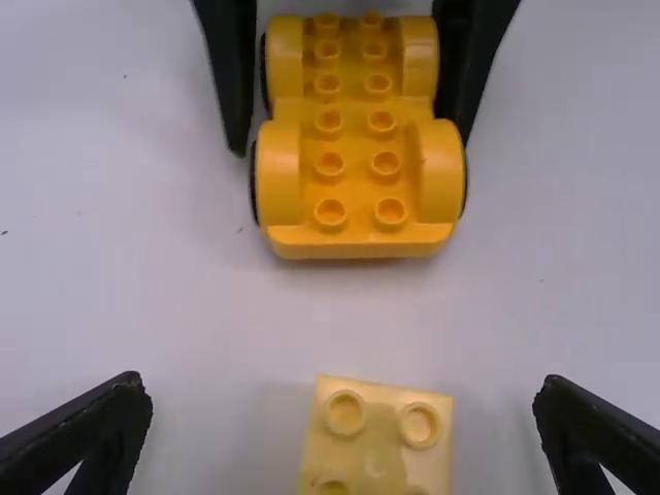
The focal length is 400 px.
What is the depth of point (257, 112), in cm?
15.5
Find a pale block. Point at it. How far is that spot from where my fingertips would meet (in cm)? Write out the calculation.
Where the fingertips would meet: at (340, 397), depth ≈ 9.5 cm
Pale block: at (376, 438), depth ≈ 8.8 cm
Ahead = object depth - fingertip depth = 8.8 - 9.5 = -0.7 cm
Right of the fingertips ≈ 0.8 cm
Down from the fingertips ≈ 0.7 cm
Total distance = √(ahead² + right² + down²) = √((-0.7)² + 0.8² + 0.7²) = 1.3 cm
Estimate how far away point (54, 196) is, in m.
0.136
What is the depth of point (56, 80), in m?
0.160
